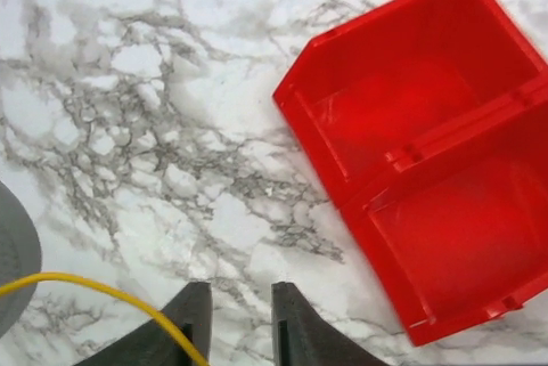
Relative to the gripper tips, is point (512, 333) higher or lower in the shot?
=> lower
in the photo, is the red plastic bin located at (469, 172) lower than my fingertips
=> no
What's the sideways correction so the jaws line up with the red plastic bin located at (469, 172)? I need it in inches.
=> right 7.4 inches
